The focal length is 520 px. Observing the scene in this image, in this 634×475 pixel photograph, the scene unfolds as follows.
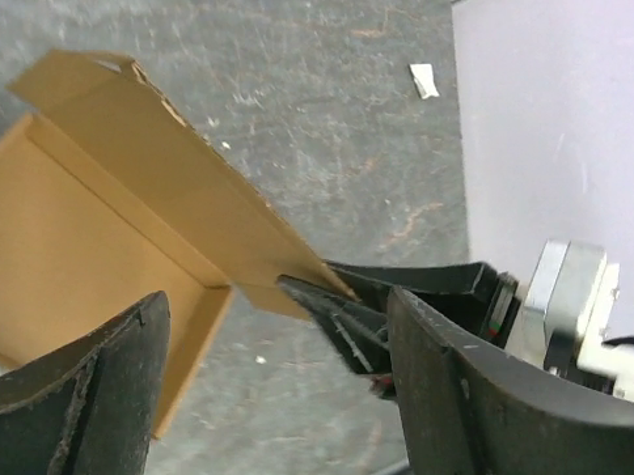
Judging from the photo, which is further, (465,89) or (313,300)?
(465,89)

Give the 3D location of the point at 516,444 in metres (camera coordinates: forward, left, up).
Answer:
(0.070, -0.027, -0.028)

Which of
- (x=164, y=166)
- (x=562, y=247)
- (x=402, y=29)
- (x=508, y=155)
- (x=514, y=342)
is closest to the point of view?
(x=562, y=247)

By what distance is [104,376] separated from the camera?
92mm

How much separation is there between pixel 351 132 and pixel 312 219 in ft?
0.449

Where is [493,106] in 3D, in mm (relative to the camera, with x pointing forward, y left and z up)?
(864, -289, 216)

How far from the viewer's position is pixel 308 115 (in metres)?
0.568

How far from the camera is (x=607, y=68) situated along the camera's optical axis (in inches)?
30.01

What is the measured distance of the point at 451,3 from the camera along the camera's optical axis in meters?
0.882

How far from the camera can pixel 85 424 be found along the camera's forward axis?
8.3 centimetres

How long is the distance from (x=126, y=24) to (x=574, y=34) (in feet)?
2.220

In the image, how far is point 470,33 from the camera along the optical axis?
897 mm

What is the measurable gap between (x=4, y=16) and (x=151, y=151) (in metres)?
0.175

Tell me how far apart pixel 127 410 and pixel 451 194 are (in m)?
0.755

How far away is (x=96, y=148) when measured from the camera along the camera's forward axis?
30.3 cm

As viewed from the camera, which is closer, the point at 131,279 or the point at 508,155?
the point at 131,279

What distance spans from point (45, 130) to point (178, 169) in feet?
0.370

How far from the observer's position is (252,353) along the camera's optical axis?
1.553 ft

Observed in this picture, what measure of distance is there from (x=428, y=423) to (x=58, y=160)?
1.065 feet

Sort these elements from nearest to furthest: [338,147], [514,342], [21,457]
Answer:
[21,457], [514,342], [338,147]

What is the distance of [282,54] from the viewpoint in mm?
545

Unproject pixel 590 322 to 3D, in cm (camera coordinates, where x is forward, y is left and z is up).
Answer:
(20.8, -10.7, -3.4)

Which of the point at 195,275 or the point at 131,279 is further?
the point at 195,275
